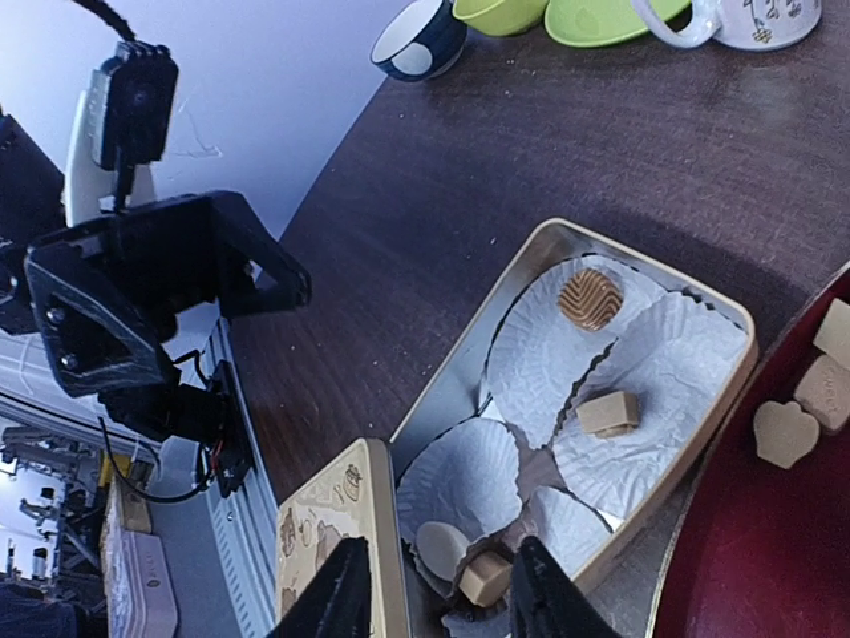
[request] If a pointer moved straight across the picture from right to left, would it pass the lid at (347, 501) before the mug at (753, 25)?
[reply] no
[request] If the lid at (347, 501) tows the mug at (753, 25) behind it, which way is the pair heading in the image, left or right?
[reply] left
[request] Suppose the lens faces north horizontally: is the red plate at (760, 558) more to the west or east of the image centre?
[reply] east
